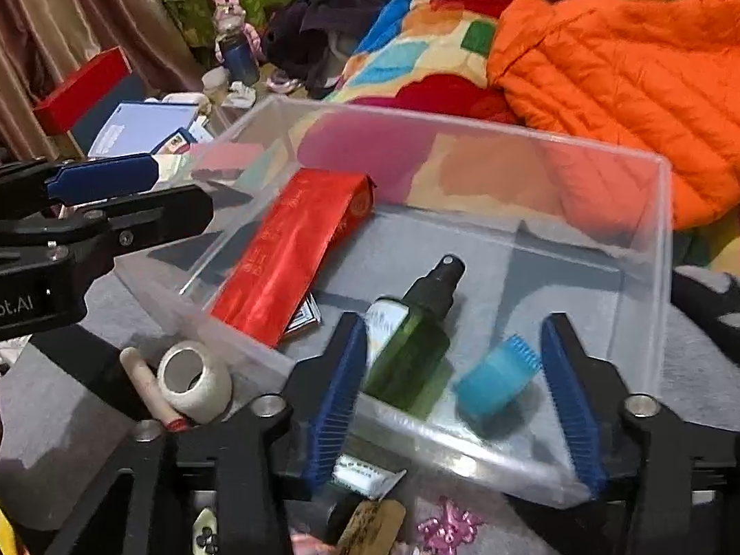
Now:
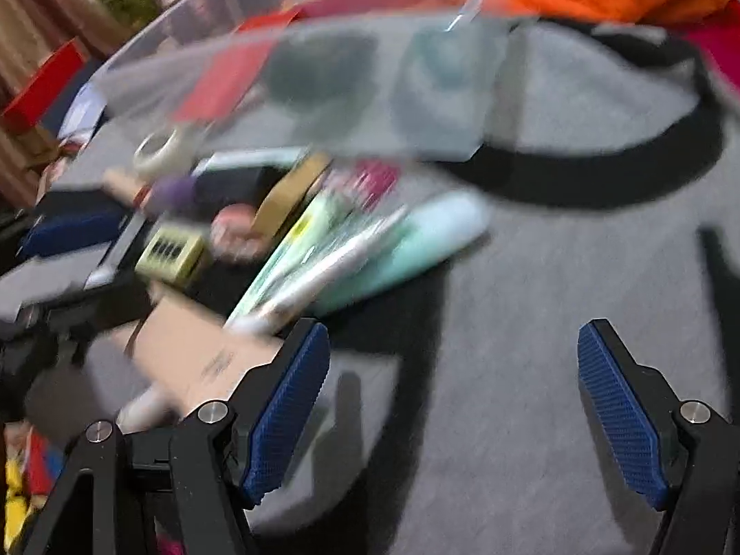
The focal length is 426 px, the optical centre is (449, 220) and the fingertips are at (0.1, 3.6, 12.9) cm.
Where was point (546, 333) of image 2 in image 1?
out of view
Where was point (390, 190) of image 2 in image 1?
[470, 542]
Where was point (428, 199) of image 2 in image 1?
out of view
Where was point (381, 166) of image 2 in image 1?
[462, 506]
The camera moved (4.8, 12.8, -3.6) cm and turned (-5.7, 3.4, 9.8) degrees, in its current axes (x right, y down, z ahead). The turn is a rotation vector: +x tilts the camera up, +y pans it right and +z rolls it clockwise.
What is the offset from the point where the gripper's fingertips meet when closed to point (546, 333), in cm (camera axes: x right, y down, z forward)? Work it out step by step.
Match in image 1: out of view, so can't triangulate
Depth by eye ≈ 13.9 cm
Right of the camera ≈ 3.3 cm
Down from the camera ≈ 3.9 cm
From the fingertips = (right, down, depth) − fingertips = (3.3, 3.9, 13.9) − (0.1, 3.6, 12.9) = (3.2, 0.3, 1.0) cm
Between the fingers? maybe
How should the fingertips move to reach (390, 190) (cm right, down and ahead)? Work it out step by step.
Match in image 1: (470, 542)
Lens distortion: too large to triangulate
Depth by eye ≈ 18.9 cm
Right of the camera = (x − centre x) × depth ÷ focal length = (390 − 449) × 18.9 ÷ 426 = -2.6 cm
Down from the camera = (y − centre y) × depth ÷ focal length = (190 − 220) × 18.9 ÷ 426 = -1.3 cm
From the fingertips = (right, down, depth) − fingertips = (-2.6, -1.3, 18.9) − (0.1, 3.6, 12.9) = (-2.7, -4.9, 6.0) cm
Between the fingers? no
